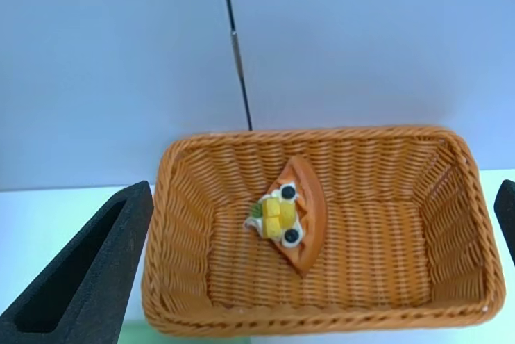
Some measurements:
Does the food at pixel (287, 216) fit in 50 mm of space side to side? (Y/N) N.
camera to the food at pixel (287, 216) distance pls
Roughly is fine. 410 mm or so.
